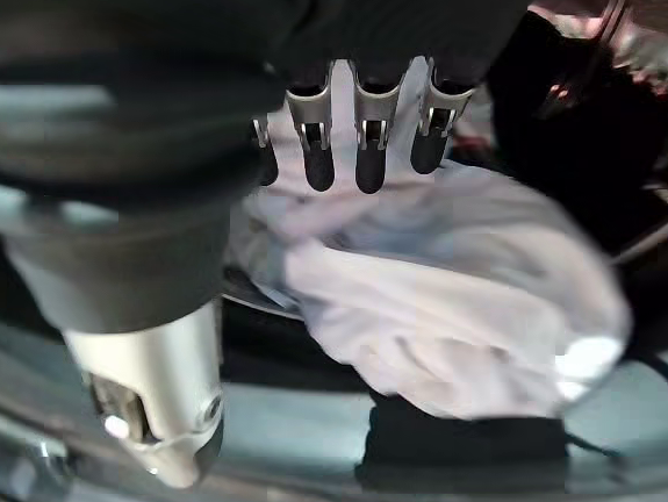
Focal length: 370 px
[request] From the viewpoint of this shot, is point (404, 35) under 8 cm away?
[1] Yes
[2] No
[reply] 1
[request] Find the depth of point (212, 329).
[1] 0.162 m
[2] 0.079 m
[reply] 2
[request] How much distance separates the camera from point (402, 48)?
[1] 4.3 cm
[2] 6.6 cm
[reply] 2
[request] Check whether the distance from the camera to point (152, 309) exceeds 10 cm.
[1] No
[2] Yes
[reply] 1
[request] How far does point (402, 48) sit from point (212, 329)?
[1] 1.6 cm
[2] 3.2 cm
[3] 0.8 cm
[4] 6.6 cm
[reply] 4
